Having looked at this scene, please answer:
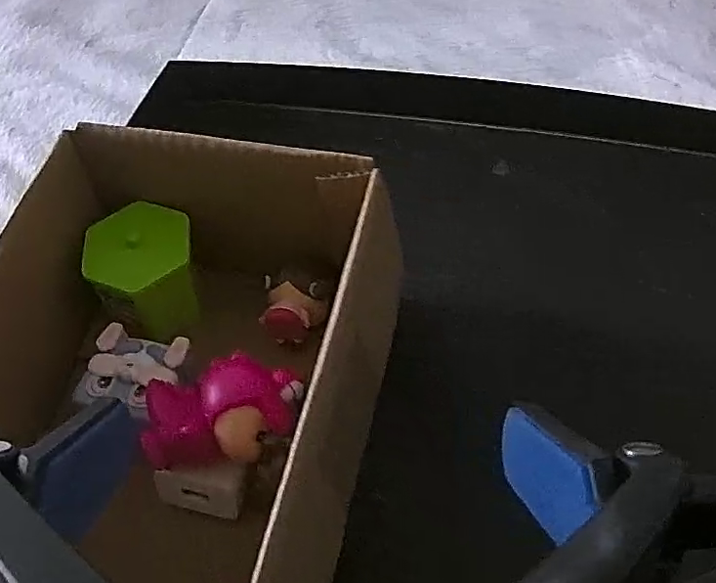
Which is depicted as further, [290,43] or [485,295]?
[290,43]

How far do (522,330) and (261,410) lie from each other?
0.124 meters

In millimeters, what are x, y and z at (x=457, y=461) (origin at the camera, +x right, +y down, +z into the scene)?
(38, 65, 273)

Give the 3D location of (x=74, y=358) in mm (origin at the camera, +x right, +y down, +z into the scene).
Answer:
(-122, 30, 299)

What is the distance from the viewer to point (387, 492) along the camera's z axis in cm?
26.7

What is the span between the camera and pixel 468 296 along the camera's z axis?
317 mm

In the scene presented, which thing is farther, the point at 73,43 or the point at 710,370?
the point at 73,43

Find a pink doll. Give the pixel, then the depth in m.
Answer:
(223,408), 0.235 m

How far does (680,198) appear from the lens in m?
0.339

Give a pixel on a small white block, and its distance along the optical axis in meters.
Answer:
(203, 491), 0.252 meters

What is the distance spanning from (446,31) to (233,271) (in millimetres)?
219

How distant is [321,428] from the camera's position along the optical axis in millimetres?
222

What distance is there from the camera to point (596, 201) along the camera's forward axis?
342 mm

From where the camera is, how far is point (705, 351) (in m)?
0.289

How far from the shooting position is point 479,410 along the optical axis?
11.19 inches

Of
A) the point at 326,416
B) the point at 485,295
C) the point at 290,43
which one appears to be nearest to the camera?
the point at 326,416

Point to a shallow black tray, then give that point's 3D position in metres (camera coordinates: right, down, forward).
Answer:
[609, 295], at (0.111, 0.003, 0.311)

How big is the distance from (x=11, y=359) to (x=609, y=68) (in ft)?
1.156

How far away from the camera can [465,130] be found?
378 mm

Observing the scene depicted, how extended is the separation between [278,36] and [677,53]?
25.2 cm
